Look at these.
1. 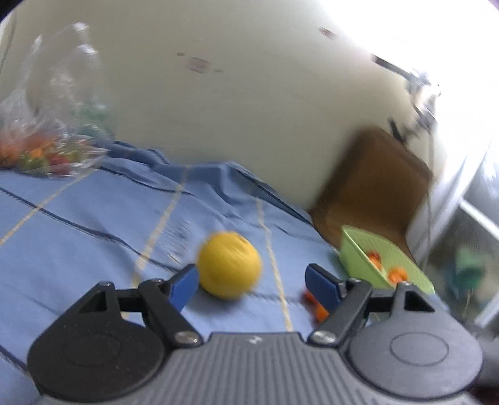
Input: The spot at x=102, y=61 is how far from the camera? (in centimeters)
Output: 29.4 cm
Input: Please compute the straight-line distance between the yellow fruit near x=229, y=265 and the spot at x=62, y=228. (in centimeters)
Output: 18.8 cm
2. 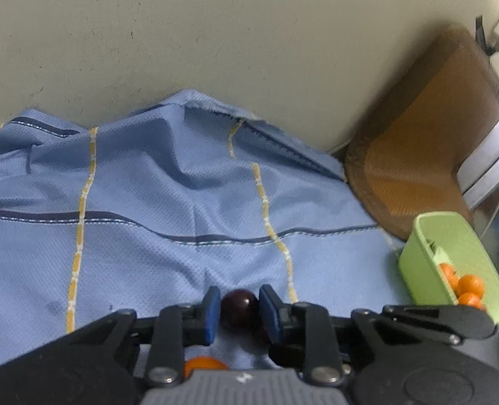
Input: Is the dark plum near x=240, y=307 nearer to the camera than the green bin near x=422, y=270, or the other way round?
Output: the dark plum
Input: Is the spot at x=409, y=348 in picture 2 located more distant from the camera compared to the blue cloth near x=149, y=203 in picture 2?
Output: no
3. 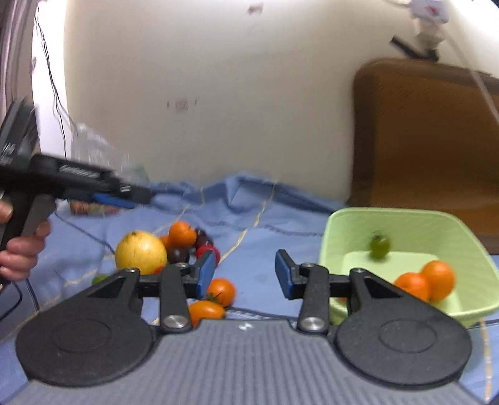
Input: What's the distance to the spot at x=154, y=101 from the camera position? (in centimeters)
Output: 48.8 cm
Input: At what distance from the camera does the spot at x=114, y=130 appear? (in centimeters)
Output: 57.8 cm
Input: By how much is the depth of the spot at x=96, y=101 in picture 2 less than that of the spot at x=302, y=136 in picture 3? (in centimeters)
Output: 18.6 cm
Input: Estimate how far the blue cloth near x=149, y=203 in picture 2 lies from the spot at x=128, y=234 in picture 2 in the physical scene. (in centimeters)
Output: 3.5 cm
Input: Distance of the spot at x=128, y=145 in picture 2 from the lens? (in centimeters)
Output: 20.9 cm
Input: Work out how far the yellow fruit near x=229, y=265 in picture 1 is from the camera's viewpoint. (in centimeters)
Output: 19.9 cm
